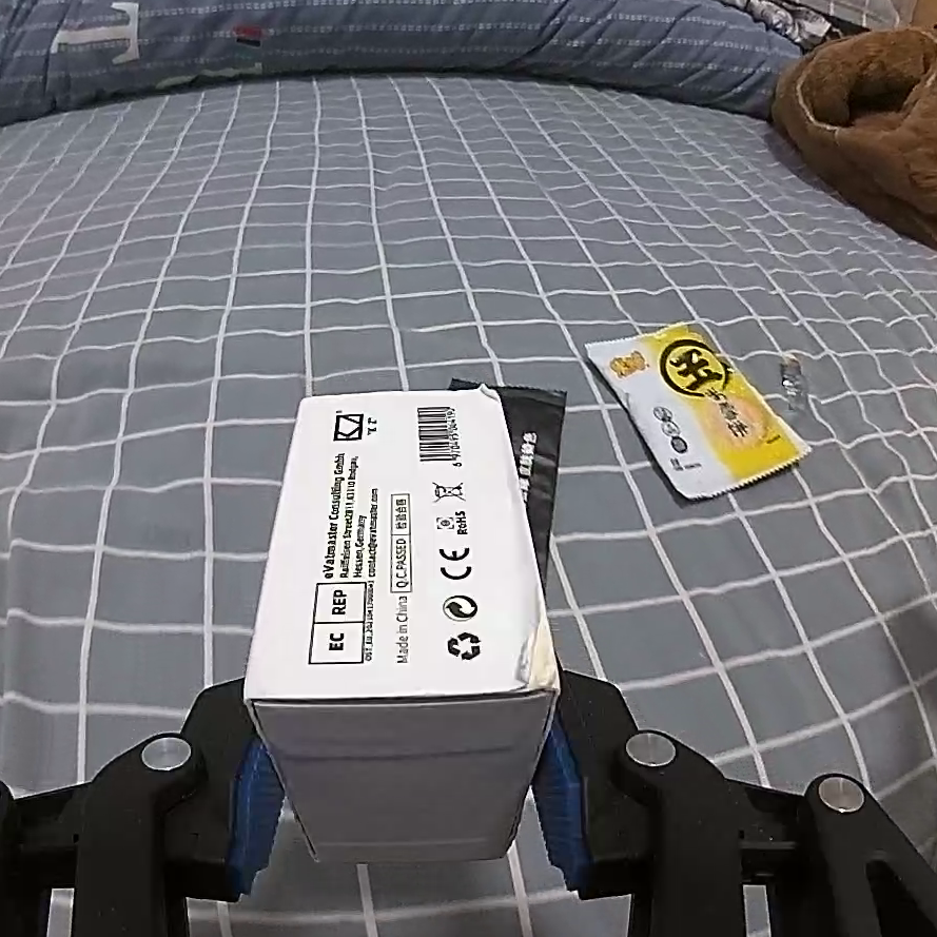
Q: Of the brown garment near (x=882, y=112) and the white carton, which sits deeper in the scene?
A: The brown garment
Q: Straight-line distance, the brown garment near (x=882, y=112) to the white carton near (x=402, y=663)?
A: 34.0 inches
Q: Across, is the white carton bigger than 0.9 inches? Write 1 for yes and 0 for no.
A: 1
